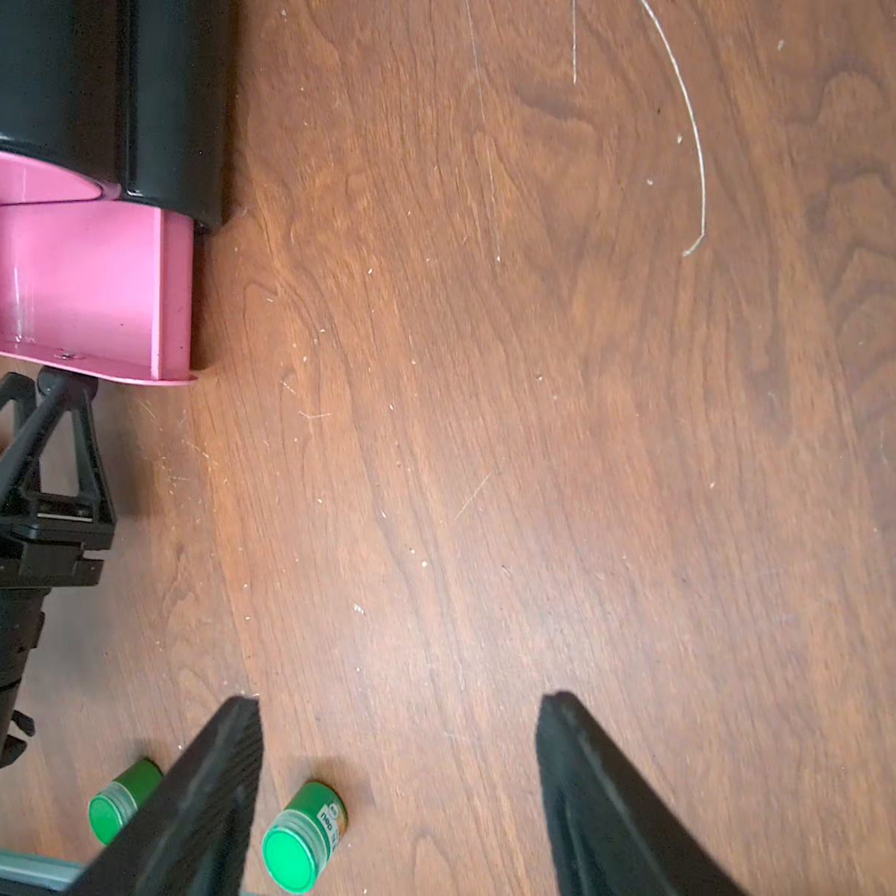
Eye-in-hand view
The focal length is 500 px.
| fingertip distance (the green paint can near (305,835)) | 21 centimetres |
